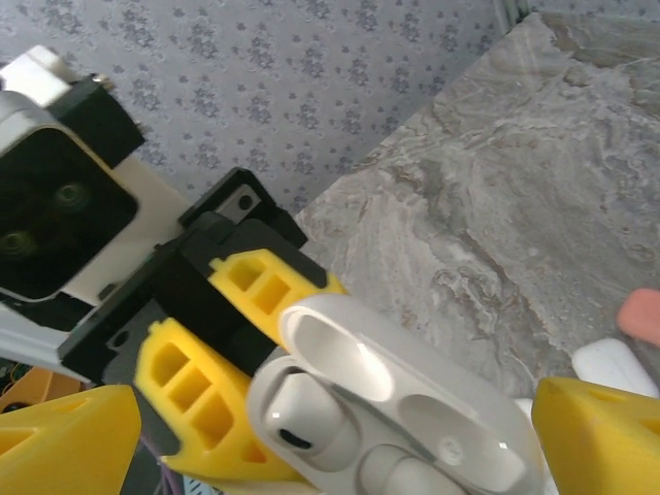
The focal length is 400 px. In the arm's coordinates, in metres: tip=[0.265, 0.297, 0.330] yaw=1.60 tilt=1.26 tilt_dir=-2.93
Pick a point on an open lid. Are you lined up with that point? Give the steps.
Open lid: pixel (413, 387)
Going straight down, the gripper lands at: (335, 400)
Error right in the image ≈ 0.021 m
Error up in the image ≈ -0.006 m (measured parallel to the ground, though from here the point appears above the landing spot)
Image right, in the arm's axes = (cos(yaw), sin(yaw)) = (cos(1.60), sin(1.60)) = (-0.029, 1.000)
Image up, in the arm's axes = (-sin(yaw), cos(yaw)) = (-1.000, -0.029)
Move = error right · image right + error up · image up = 0.021 · (-0.029, 1.000) + (-0.006) · (-1.000, -0.029) = (0.005, 0.021) m
Target = tip + move = (0.265, 0.297) + (0.005, 0.021) = (0.270, 0.318) m
Length of the move = √(0.005² + 0.021²) = 0.022 m
Lined up (within 0.02 m)? 0.022 ≥ 0.02, so no
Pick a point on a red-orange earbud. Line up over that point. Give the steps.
Red-orange earbud: pixel (641, 315)
Going straight down, the gripper lands at: (335, 400)
Error right in the image ≈ 0.124 m
Error up in the image ≈ 0.145 m
Image right, in the arm's axes = (cos(yaw), sin(yaw)) = (cos(1.60), sin(1.60)) = (-0.029, 1.000)
Image up, in the arm's axes = (-sin(yaw), cos(yaw)) = (-1.000, -0.029)
Move = error right · image right + error up · image up = 0.124 · (-0.029, 1.000) + 0.145 · (-1.000, -0.029) = (-0.149, 0.120) m
Target = tip + move = (0.265, 0.297) + (-0.149, 0.120) = (0.116, 0.417) m
Length of the move = √((-0.149)² + 0.120²) = 0.191 m
Lined up already (within 0.02 m)? 0.191 ≥ 0.02, so no
